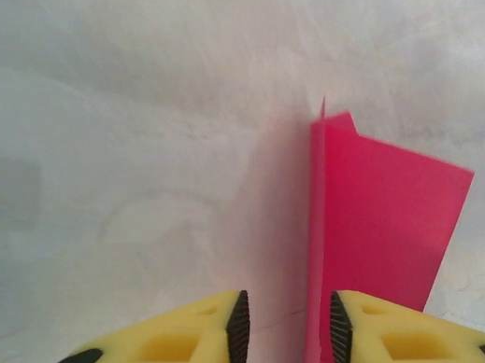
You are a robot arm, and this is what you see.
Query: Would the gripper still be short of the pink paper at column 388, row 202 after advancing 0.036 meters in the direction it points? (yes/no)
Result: Yes
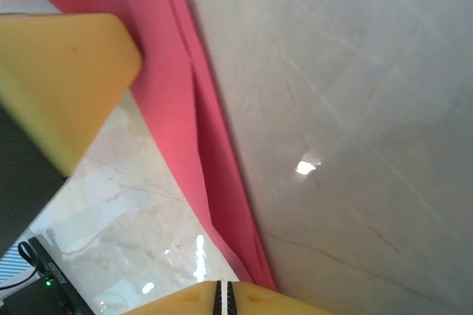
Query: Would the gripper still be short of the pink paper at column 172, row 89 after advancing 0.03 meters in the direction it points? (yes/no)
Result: No
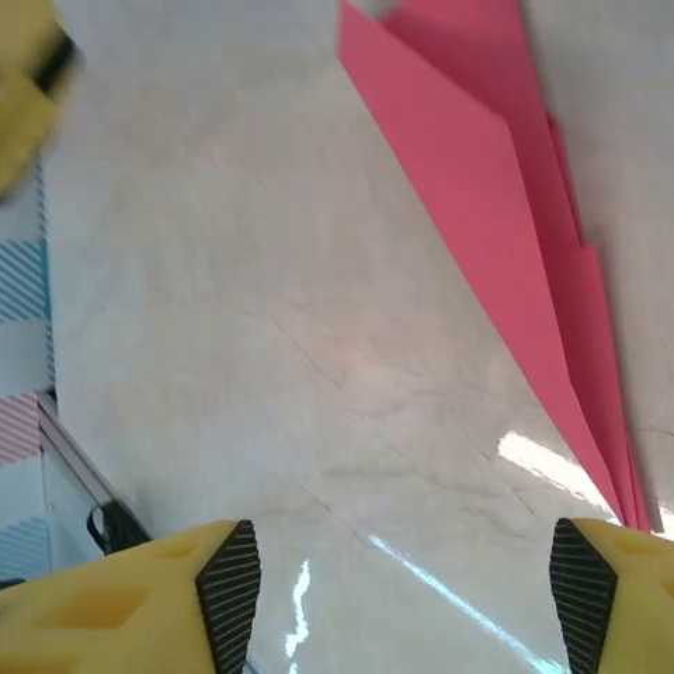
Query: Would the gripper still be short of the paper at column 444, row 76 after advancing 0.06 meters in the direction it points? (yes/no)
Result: Yes
